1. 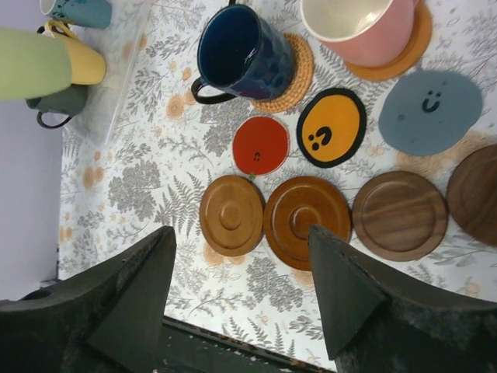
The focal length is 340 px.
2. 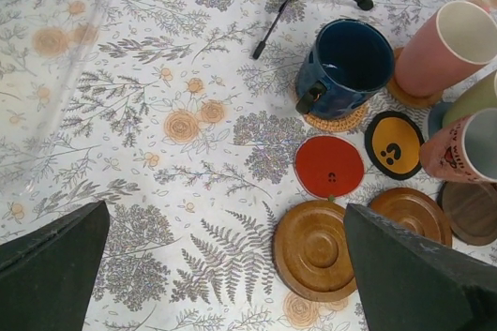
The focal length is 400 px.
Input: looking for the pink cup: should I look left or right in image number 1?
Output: right
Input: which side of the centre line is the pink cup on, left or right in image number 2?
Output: right
